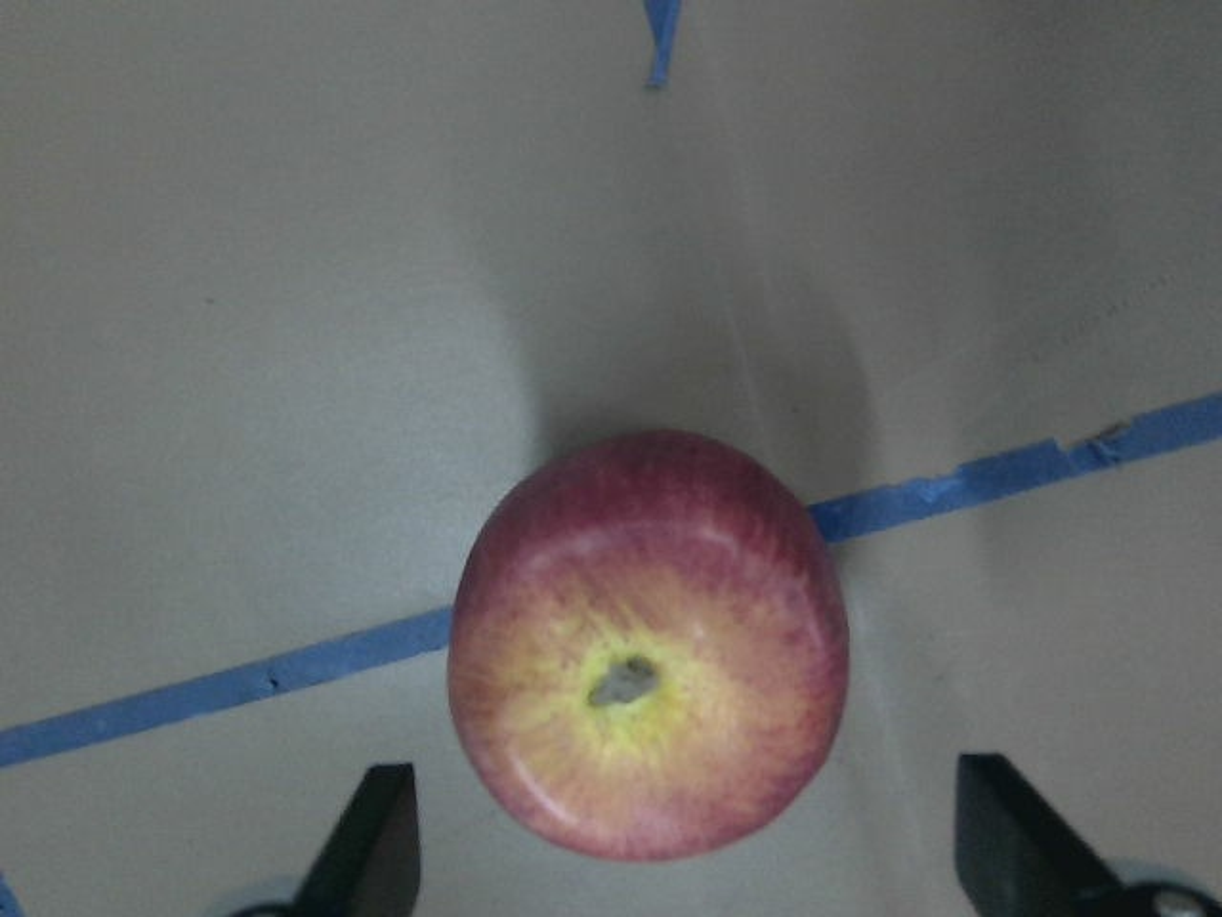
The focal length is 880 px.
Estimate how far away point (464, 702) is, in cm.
14.6
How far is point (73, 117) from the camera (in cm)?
18.4
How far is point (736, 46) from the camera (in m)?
0.172
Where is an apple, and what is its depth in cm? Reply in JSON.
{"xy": [646, 677], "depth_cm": 14.0}
